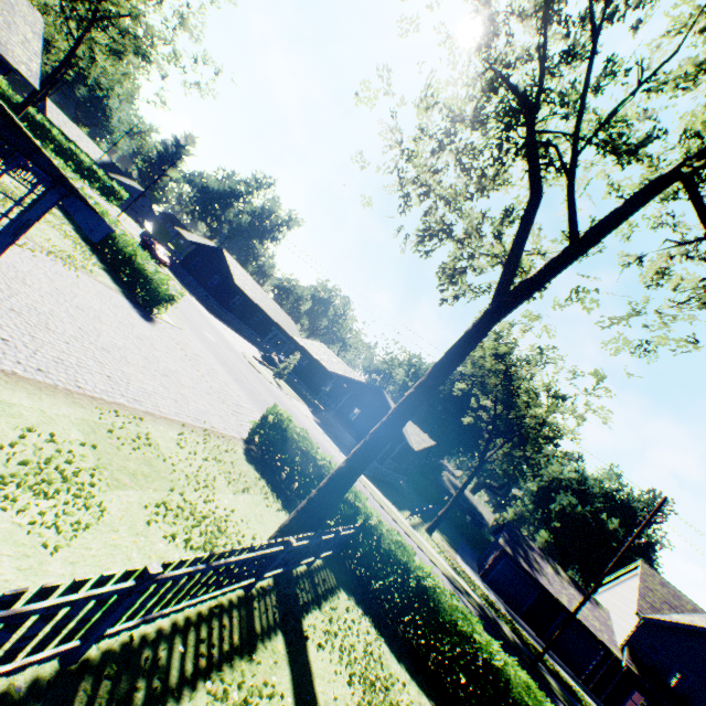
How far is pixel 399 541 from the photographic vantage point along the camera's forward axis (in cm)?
1188

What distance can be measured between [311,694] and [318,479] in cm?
662

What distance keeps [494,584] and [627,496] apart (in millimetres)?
49284

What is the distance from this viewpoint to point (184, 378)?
14.5 m

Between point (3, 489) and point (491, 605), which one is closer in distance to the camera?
point (3, 489)

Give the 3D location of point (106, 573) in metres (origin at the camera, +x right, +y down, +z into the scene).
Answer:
(-2.40, 2.14, 3.44)

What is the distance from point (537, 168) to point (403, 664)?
1418cm

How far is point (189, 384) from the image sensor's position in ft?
47.1

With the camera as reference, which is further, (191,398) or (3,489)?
(191,398)

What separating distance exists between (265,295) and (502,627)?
48117 millimetres

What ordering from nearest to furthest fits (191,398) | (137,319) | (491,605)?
(191,398)
(137,319)
(491,605)

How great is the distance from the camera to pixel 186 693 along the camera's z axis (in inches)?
177

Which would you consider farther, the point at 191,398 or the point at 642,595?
the point at 642,595

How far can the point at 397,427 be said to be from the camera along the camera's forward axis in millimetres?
9086

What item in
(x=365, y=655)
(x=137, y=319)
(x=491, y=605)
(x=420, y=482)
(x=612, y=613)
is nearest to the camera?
(x=365, y=655)

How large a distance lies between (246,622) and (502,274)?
9689 millimetres

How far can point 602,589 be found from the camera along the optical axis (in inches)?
1427

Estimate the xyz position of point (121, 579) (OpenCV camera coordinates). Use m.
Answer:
(-2.41, 2.36, 3.67)

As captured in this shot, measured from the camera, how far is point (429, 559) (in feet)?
72.2

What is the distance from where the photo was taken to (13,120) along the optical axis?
15.1 ft

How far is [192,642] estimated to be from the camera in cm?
512

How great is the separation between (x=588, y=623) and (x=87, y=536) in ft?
123

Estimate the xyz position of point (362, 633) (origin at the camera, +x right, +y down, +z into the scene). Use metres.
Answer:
(0.23, 7.03, 8.84)
